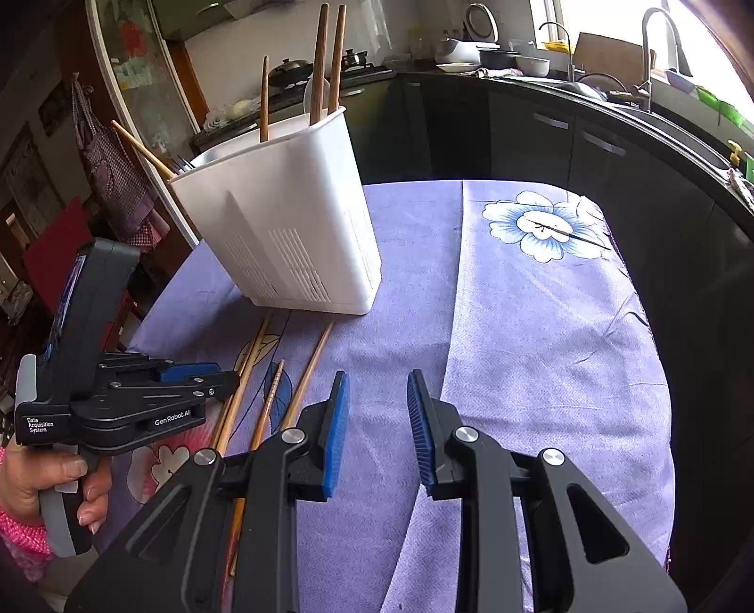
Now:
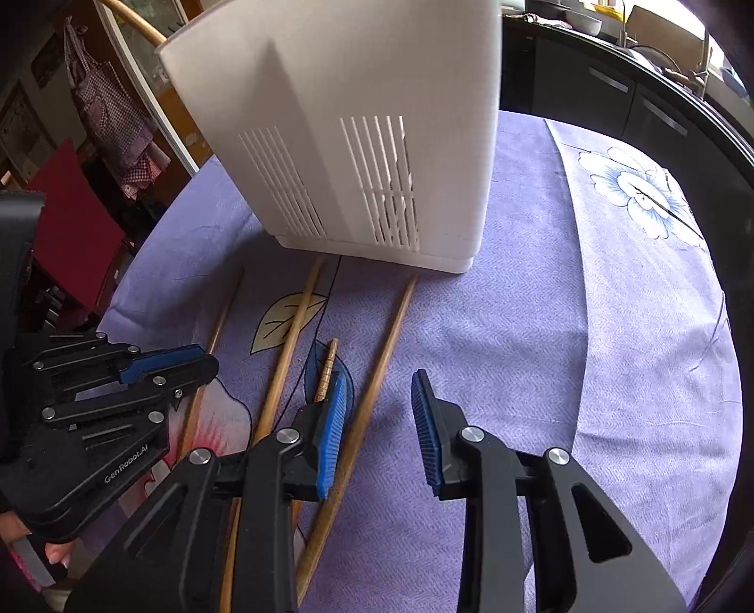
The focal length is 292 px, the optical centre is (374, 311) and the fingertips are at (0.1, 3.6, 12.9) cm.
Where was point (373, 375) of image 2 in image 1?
[303, 380]
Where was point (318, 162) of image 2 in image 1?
[264, 254]
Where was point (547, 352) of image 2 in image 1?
[418, 359]
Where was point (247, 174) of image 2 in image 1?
[228, 260]
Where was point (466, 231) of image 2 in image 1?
[352, 289]
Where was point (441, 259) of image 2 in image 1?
[346, 306]
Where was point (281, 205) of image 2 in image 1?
[250, 278]
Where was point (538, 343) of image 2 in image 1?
[411, 354]
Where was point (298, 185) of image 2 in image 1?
[257, 266]
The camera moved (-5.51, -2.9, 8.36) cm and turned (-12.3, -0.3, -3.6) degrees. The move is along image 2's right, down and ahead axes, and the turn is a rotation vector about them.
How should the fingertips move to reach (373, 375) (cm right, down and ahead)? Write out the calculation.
Same point in image 1: (303, 380)
Lens distortion: small
Without the rotation = (303, 380) rotated by (12.3, 0.3, 3.6) degrees = (304, 312)
Shift in x = 304 - 373 = -69 px
Pixels from centre = 304 - 374 = -70 px
Depth = (focal length × move right - pixels from centre × move ahead) / shift = (292 × (-5.51) - (-70) × 8.36) / (-69) = (-1608.92 - (-585.2)) / (-69) = -1023.72 / (-69) = 14.8 cm
Right of the camera = (x - centre x) × depth / focal length = (373 - 374) × 14.8 / 292 = -0.1 cm
Down from the camera = (y - centre y) × depth / focal length = (375 - 311) × 14.8 / 292 = 3.2 cm
Offset = (right, down, depth) - fingertips = (-0.1, 3.2, 14.8) - (0.1, 3.6, 12.9) = (-0.2, -0.4, 1.9) cm
Would the fingertips close on that exact spot? no
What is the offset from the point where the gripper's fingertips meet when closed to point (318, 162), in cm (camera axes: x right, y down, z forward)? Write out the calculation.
Same point in image 1: (264, 254)
Lens distortion: too large to triangulate
Estimated depth ≈ 11.1 cm
Right of the camera ≈ -2.4 cm
Down from the camera ≈ -6.3 cm
Offset = (right, down, depth) - fingertips = (-2.4, -6.3, 11.1) - (0.1, 3.6, 12.9) = (-2.5, -9.9, -1.8) cm
Would the fingertips close on that exact spot? no
